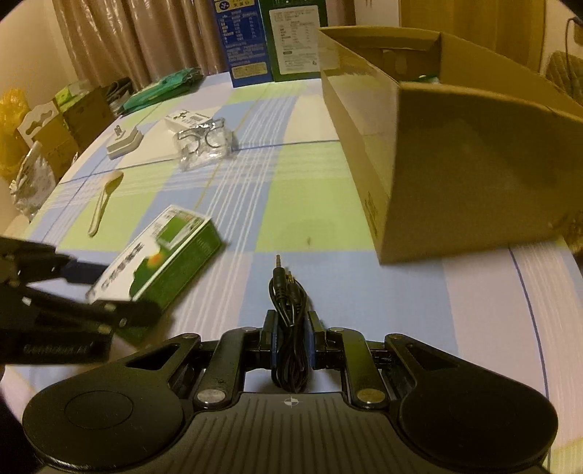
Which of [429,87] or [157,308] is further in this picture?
[157,308]

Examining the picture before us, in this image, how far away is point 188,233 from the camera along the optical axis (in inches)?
7.64

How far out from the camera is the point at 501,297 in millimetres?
154

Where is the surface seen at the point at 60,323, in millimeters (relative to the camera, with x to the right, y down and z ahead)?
(-116, 37, 98)

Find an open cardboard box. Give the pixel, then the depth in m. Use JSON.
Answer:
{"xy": [455, 164], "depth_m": 0.116}

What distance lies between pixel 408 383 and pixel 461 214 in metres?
0.126

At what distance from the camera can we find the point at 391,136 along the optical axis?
0.114 meters

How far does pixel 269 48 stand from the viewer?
1.363ft

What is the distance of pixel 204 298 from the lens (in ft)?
0.631

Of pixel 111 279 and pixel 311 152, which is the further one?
pixel 311 152

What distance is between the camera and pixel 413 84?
3.53 inches

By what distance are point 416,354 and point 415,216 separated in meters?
0.096

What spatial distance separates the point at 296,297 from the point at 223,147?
0.771 ft

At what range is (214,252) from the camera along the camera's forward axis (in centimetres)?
21.4

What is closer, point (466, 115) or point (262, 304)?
point (466, 115)

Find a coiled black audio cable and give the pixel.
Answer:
(287,291)

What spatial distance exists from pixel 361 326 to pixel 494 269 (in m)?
0.118

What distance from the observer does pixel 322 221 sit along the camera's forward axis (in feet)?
0.731

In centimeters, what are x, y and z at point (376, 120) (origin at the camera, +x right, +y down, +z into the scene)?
(4.7, -7.1, 13.1)
